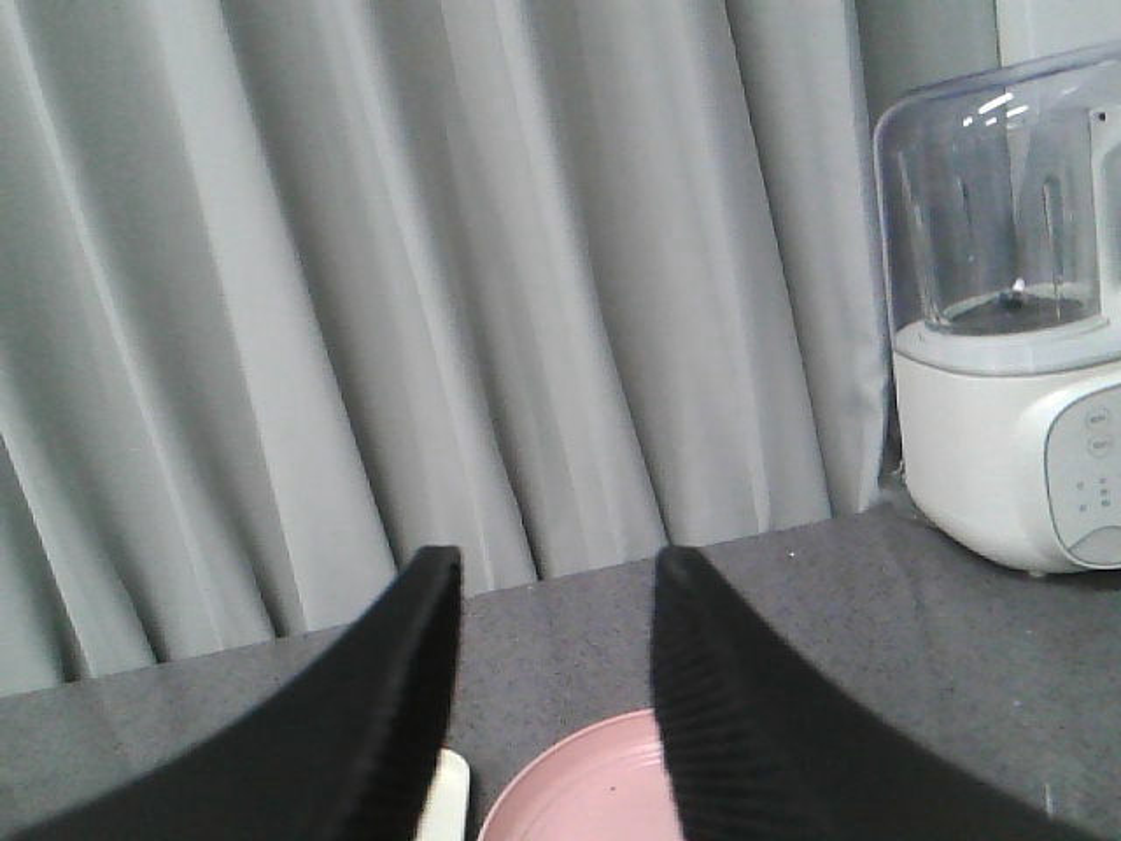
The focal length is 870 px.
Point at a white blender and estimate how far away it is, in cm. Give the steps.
Position in the image: (1037, 310)
Endpoints: (998, 70), (998, 561)
Size in the image = 561 - 70 = 491 px
True size: about 35.8 cm
Distance from the camera = focal length * true size / size in the image = 870 * 35.8 / 491 = 63.4 cm
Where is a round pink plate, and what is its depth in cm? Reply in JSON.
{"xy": [598, 787], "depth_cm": 53.2}
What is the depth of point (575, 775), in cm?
53.8
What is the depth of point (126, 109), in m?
0.735
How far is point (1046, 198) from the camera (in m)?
0.632
